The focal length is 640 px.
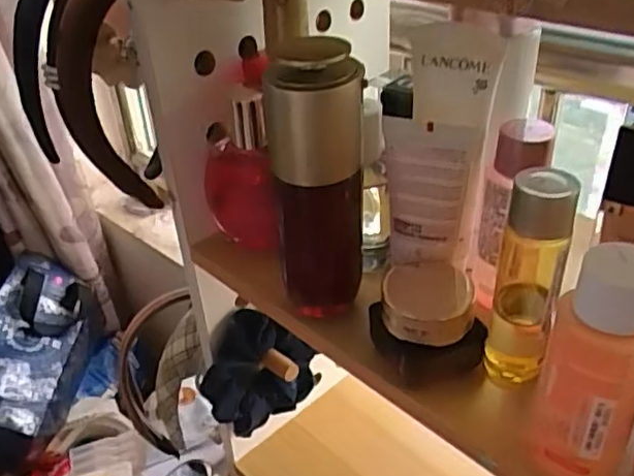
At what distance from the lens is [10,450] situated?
78.8cm

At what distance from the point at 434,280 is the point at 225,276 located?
0.14m

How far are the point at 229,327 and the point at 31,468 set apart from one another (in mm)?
534

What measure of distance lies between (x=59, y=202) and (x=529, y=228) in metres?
0.79

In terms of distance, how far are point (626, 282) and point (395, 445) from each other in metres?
0.41

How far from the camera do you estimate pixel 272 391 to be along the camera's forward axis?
0.51m

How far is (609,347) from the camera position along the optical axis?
224 millimetres

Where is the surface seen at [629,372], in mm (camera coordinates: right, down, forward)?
(107, 46, 227)

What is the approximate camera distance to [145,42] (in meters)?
0.37

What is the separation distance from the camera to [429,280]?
1.118 feet

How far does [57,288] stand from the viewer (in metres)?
0.96

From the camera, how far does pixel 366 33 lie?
0.49 meters

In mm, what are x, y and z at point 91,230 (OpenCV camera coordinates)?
(-363, -12, 1023)

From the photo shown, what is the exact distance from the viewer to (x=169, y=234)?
1.03 m

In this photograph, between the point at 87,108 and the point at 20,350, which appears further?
the point at 20,350

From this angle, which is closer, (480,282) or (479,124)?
(479,124)

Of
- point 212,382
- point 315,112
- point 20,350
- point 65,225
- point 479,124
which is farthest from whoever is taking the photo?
point 65,225

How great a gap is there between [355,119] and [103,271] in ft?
2.81

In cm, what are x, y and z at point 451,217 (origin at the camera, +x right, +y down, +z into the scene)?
(6.7, -1.0, 32.5)

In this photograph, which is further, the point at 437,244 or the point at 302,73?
the point at 437,244

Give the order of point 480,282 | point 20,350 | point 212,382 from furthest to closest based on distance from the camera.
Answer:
point 20,350
point 212,382
point 480,282

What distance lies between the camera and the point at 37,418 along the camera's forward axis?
796mm
